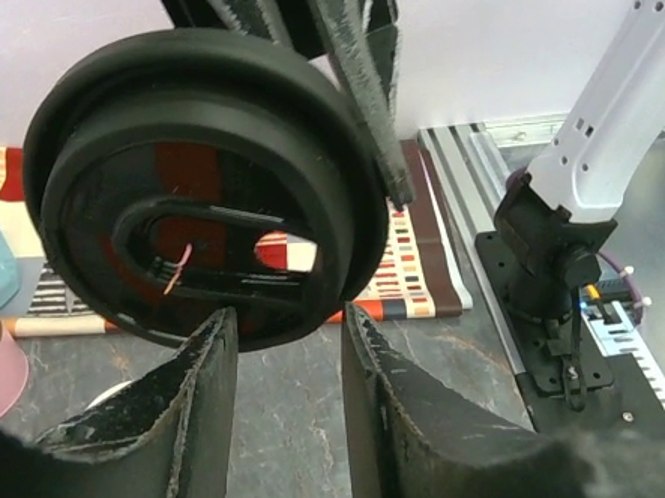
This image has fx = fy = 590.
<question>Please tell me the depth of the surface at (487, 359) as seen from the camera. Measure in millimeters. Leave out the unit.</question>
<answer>562</answer>
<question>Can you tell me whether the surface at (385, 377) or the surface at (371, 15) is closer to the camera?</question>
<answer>surface at (385, 377)</answer>
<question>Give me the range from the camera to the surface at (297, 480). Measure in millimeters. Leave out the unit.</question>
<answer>483</answer>
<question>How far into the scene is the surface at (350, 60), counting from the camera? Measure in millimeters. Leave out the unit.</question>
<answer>131</answer>
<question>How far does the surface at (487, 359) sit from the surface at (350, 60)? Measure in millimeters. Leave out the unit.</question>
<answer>476</answer>
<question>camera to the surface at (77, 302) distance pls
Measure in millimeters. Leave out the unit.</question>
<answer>611</answer>
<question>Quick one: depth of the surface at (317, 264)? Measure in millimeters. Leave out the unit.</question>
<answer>131</answer>
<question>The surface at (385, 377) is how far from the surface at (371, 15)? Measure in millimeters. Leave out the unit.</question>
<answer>122</answer>
